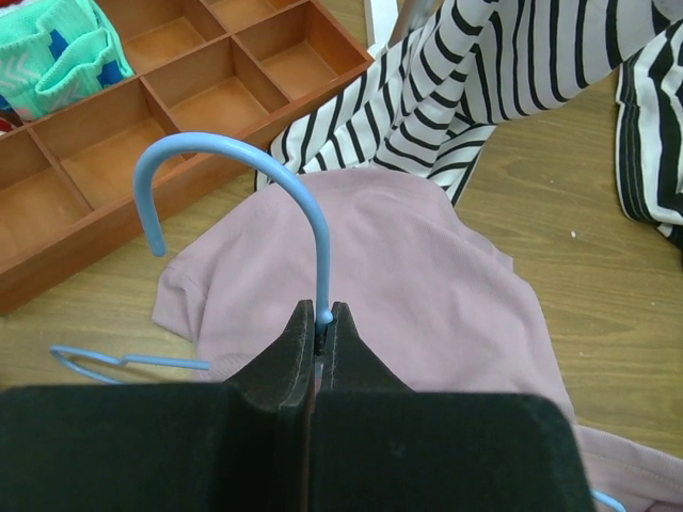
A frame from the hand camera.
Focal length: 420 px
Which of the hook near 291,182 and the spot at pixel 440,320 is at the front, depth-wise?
The hook near 291,182.
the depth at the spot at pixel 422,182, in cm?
33.5 centimetres.
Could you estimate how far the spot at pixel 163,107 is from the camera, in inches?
12.2 inches.
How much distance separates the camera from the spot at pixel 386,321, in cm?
33.1 centimetres.
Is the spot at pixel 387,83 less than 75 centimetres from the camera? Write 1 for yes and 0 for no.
1
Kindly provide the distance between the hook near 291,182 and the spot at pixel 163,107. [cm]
26.2 centimetres.
